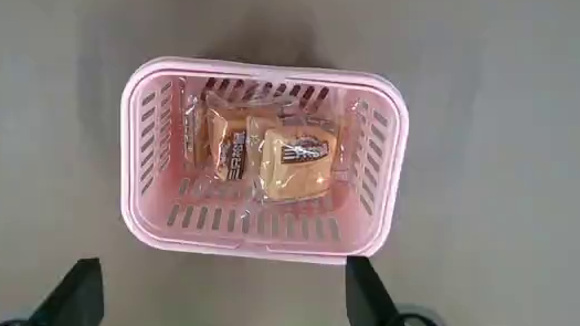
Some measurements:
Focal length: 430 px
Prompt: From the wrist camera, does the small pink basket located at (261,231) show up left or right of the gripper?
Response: Confirmed: right.

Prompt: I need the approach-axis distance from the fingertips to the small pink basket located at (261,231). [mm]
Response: 299 millimeters or so.

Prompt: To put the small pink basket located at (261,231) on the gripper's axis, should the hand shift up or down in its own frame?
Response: You'd move down.

